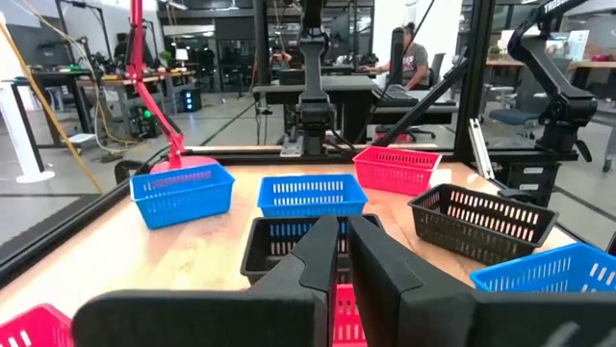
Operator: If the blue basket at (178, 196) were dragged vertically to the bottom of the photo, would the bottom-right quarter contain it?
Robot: no
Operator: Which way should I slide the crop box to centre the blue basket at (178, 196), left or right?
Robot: left
